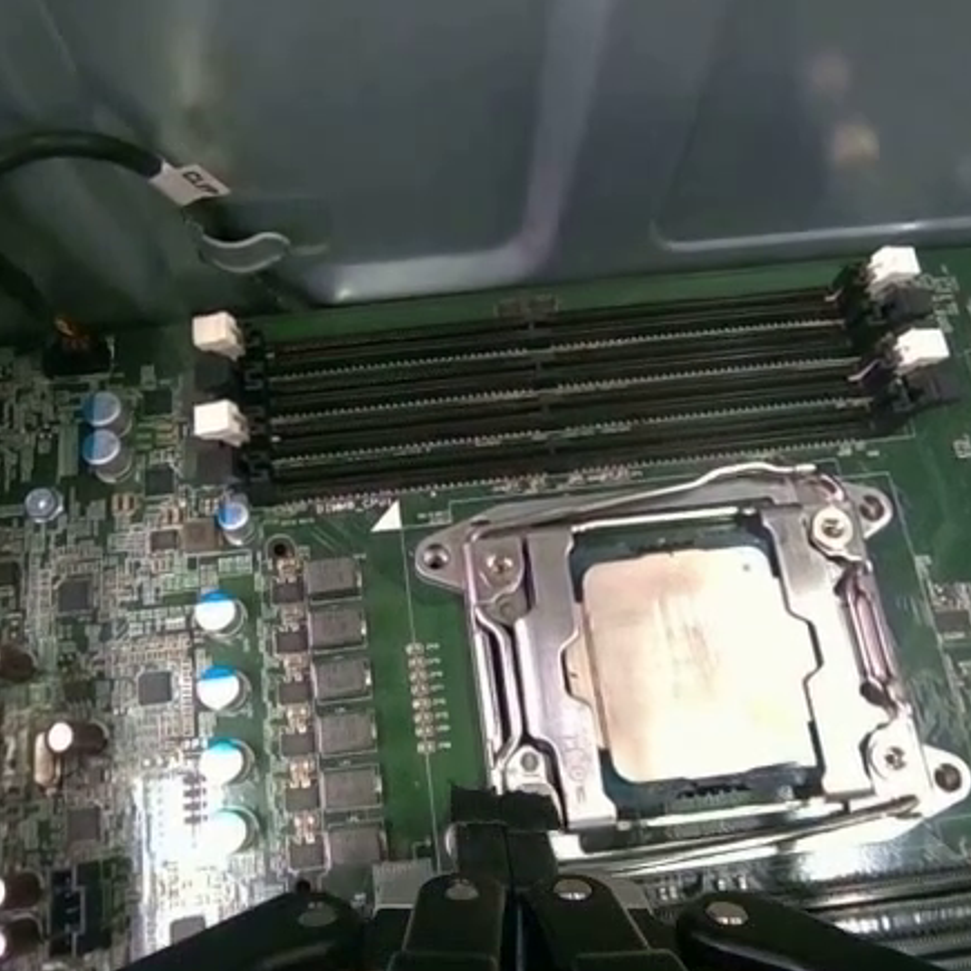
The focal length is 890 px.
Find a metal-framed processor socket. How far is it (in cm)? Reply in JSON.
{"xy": [697, 650], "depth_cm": 17.4}
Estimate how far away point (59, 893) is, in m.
0.16
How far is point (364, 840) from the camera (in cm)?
16.3
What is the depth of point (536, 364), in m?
0.20
